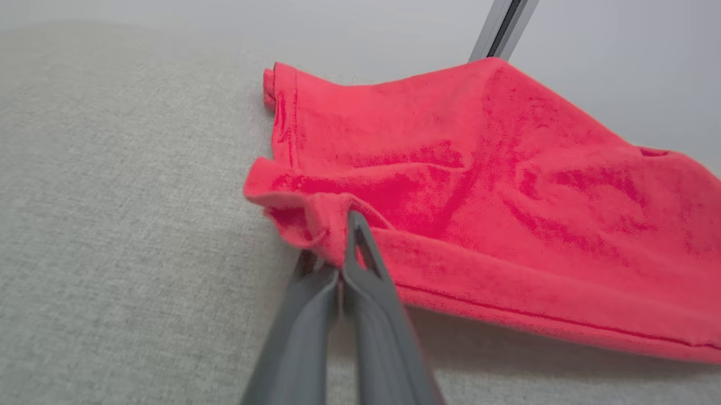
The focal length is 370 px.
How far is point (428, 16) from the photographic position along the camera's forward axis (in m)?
0.627

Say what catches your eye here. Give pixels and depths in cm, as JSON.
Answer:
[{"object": "garment", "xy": [543, 240], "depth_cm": 21.0}]

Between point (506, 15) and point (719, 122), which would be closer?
point (506, 15)

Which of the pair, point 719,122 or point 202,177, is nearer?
point 202,177

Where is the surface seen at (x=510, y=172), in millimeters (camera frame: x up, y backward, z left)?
(20, -238, -97)

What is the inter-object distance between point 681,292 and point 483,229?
0.115 meters

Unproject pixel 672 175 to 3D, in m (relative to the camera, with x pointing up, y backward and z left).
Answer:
(0.017, -0.233, -0.199)

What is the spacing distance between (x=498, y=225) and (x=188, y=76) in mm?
264

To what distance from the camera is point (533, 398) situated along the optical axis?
0.152 meters

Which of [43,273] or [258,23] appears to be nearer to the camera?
[43,273]

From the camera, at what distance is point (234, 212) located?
0.188 metres

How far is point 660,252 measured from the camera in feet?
0.722

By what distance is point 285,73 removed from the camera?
0.884 feet

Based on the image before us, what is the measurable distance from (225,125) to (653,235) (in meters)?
0.283

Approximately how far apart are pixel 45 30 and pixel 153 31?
9.7cm

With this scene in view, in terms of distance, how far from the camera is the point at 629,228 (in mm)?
225

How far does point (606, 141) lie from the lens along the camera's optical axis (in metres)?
0.256

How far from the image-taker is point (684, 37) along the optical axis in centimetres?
63.3
